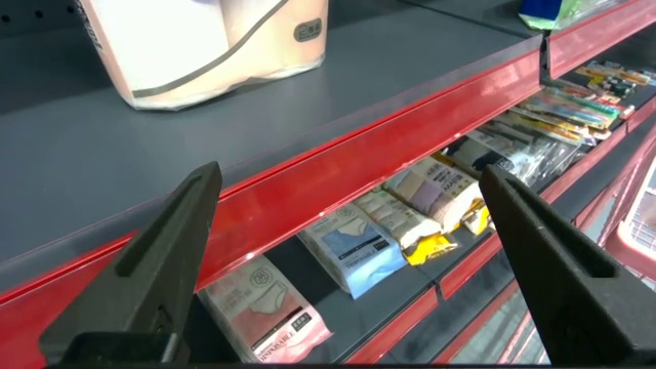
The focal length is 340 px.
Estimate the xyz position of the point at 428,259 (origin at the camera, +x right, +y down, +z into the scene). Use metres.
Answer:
(0.187, 0.135, 0.629)

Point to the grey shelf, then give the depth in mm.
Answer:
[308, 113], 215 mm

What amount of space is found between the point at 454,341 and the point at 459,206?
429mm

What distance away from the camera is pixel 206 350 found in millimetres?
512

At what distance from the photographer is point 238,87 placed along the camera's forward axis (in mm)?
245

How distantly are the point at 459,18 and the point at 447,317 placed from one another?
766 mm

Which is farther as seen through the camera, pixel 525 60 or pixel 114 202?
pixel 525 60

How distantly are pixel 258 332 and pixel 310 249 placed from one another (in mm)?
182

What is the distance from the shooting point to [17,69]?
0.886ft

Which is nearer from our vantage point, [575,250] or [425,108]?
[575,250]

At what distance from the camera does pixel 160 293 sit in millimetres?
79

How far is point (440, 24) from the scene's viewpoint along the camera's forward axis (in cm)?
35.0

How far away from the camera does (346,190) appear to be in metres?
0.21

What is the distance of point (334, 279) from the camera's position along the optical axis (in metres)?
0.59

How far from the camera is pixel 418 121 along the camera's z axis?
0.24 m

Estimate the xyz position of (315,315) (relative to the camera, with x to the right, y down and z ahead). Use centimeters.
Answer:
(-2.0, 19.5, 51.2)

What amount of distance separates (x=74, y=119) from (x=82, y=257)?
4.47 inches

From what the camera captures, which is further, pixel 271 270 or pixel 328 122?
pixel 271 270
